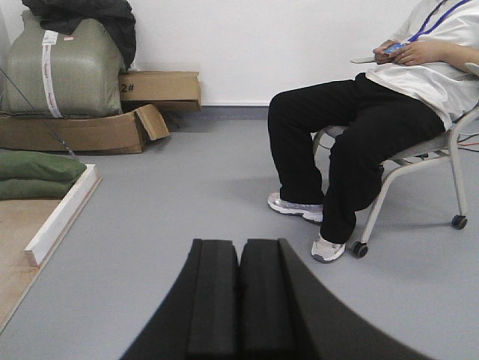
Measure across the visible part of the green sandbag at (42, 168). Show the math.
True span: about 12.8 cm
Opposite edges: (42, 179), (43, 153)
Apparent span = sqrt((43 - 42)^2 + (179 - 153)^2) = 26 px
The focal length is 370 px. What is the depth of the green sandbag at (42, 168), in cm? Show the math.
Distance = focal length * true span / apparent span = 370 * 12.8 / 26 = 182.2 cm
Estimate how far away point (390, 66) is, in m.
1.321
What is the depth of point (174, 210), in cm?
169.6
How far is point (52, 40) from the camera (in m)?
2.030
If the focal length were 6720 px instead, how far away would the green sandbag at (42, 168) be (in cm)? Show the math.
Distance = focal length * true span / apparent span = 6720 * 12.8 / 26 = 3308.3 cm
